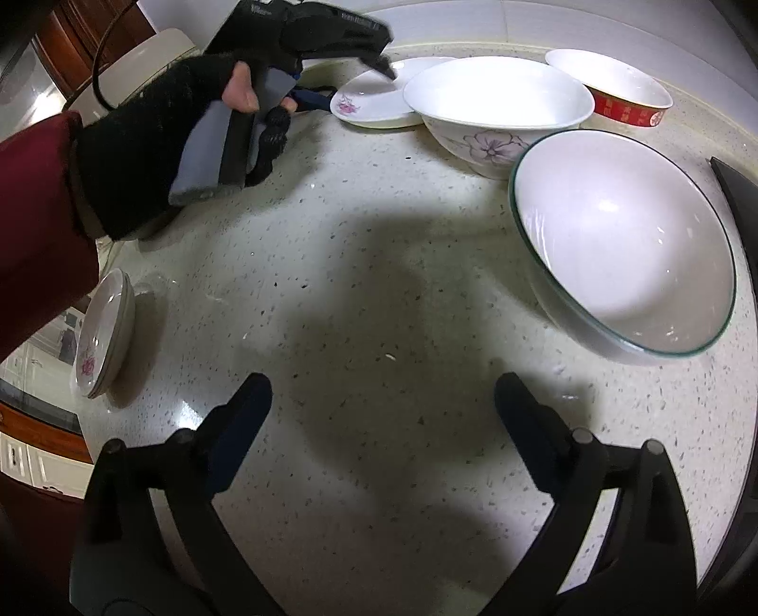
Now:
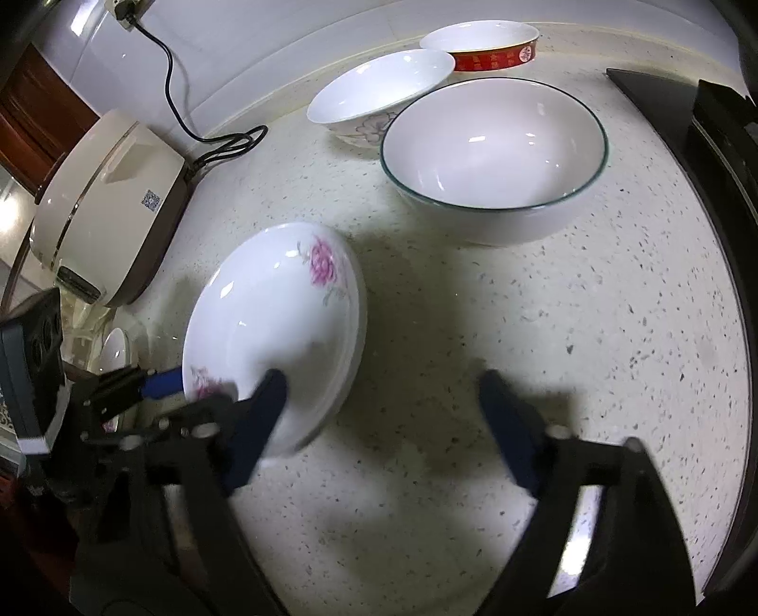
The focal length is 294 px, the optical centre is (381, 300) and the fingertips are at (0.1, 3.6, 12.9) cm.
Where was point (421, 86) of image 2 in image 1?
[555, 117]
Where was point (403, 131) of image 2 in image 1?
[537, 164]
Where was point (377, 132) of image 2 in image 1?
[488, 150]
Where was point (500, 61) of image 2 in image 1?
[632, 117]
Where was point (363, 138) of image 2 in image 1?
[466, 149]
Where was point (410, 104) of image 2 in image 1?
[546, 136]
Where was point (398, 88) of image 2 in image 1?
[521, 107]
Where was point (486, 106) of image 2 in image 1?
[633, 177]
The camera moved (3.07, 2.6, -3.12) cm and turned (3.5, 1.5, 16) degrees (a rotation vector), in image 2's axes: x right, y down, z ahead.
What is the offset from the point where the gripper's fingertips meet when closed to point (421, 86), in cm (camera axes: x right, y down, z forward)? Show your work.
Match in image 1: (555, 117)
Lens distortion: too large to triangulate
Depth ≈ 16.4 cm
Right of the camera ≈ 2.8 cm
Down from the camera ≈ -15.0 cm
Offset = (right, down, depth) - fingertips = (2.8, -15.0, 16.4) - (0.1, 3.6, 12.9) = (2.7, -18.6, 3.5) cm
Between the fingers? no
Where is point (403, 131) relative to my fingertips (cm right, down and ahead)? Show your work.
Match in image 1: (537, 164)
Lens distortion: too large to triangulate
Depth ≈ 13.1 cm
Right of the camera ≈ 1.1 cm
Down from the camera ≈ -8.6 cm
Offset = (right, down, depth) - fingertips = (1.1, -8.6, 13.1) - (0.1, 3.6, 12.9) = (1.0, -12.2, 0.2) cm
Between the fingers? no
